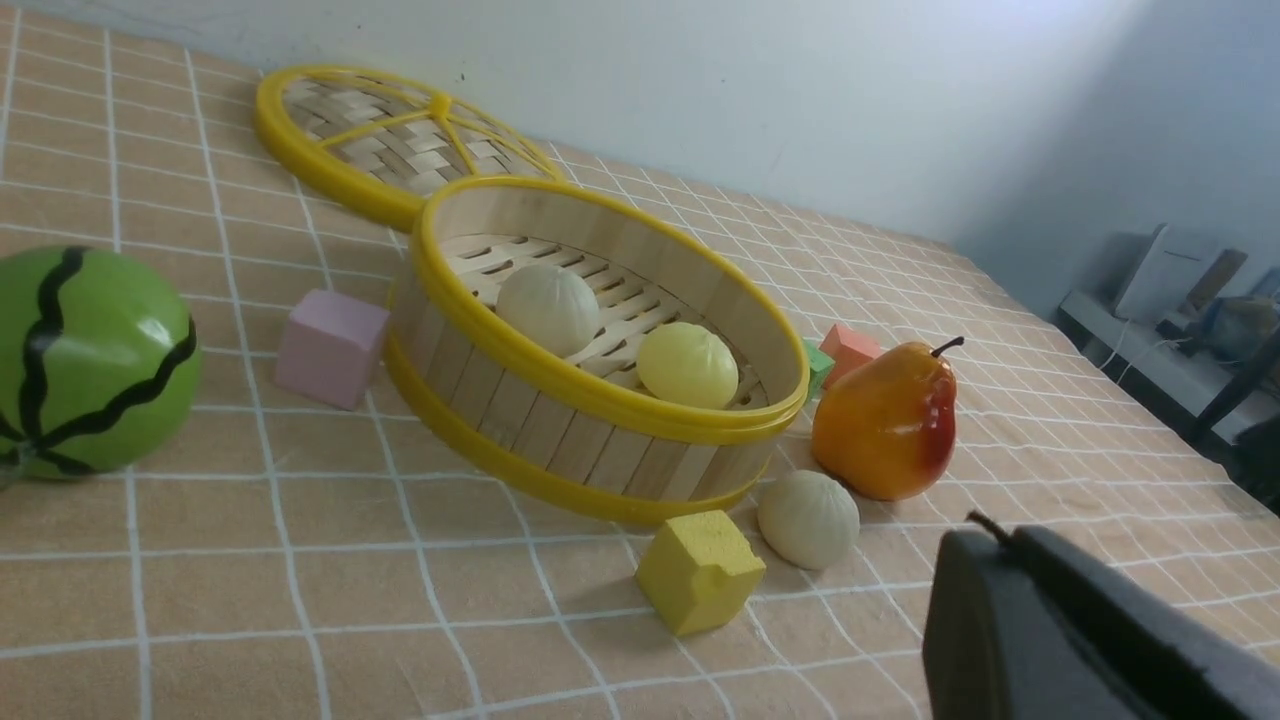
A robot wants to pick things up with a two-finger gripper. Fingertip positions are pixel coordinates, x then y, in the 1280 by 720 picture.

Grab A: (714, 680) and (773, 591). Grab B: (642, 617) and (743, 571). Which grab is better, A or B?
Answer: B

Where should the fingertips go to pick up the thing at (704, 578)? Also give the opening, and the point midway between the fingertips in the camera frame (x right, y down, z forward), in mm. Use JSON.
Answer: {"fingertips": [[619, 577], [759, 601]], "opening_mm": 70, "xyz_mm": [20, 94, 389]}

